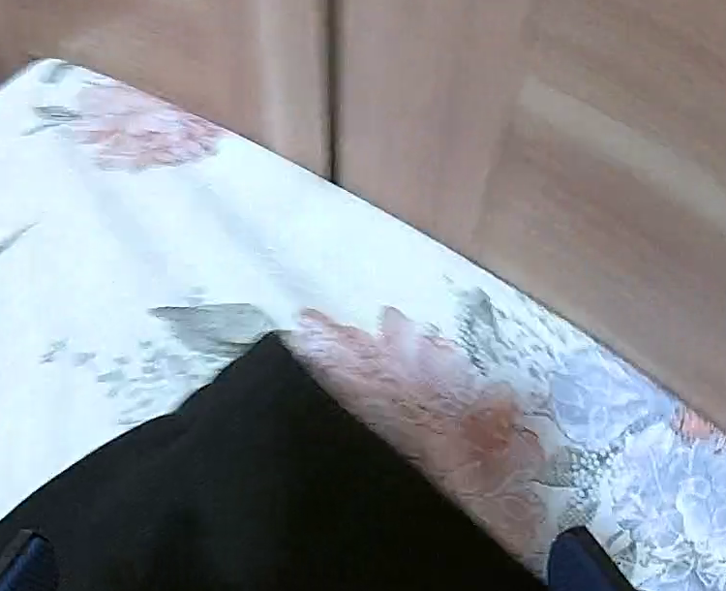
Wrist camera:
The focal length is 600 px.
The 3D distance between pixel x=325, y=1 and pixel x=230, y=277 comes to 13.3 cm.
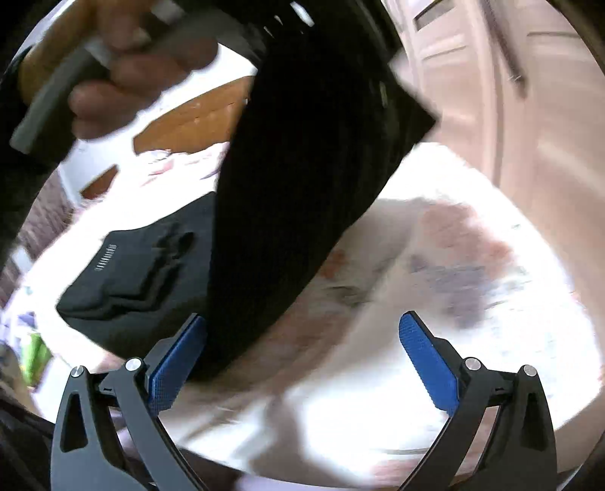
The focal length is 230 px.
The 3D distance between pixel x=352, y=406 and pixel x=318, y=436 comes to 3.0 cm.
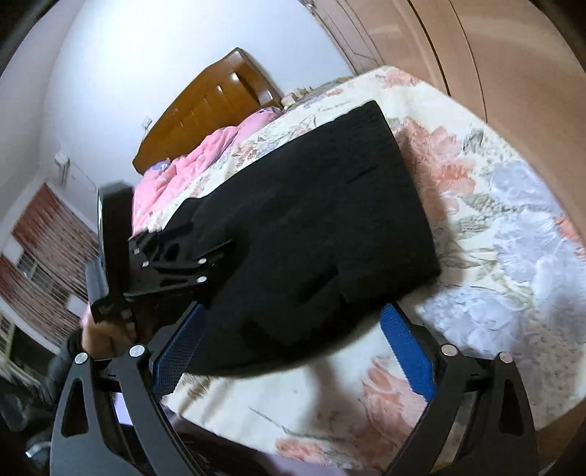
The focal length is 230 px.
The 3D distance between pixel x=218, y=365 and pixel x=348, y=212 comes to 15.0 cm.
